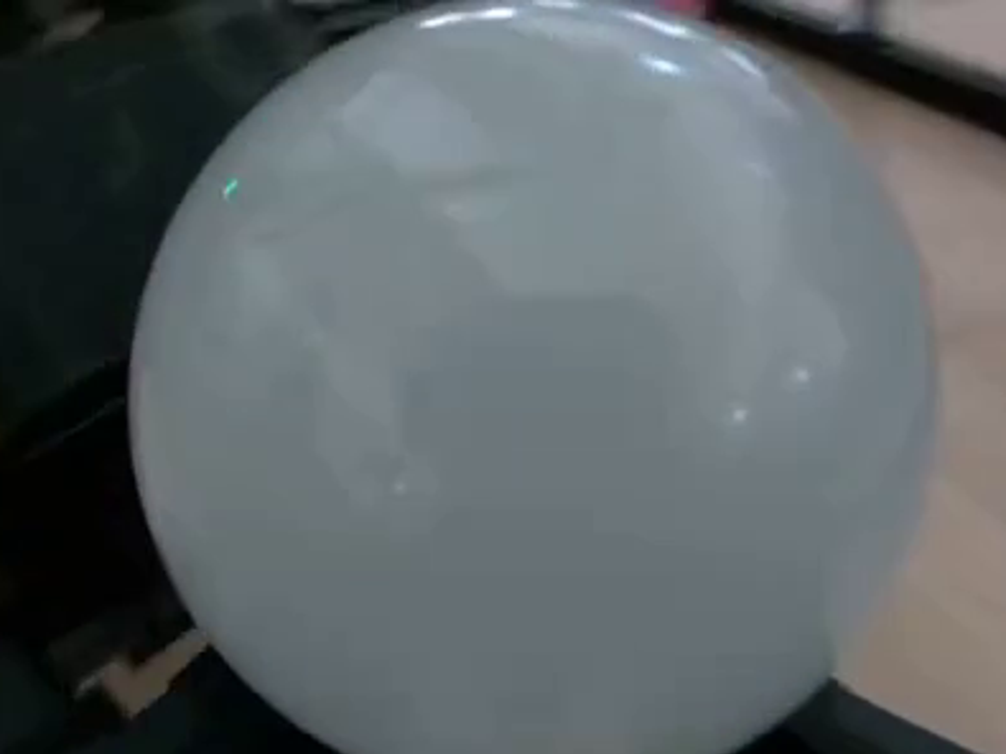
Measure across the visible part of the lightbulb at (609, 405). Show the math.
Actual span ~ 6.3 cm
Edges: (131, 405), (935, 405)
Span in the image = 935 - 131 = 804 px
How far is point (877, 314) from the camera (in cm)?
6.1
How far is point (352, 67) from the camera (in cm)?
6.4
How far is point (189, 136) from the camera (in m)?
0.094
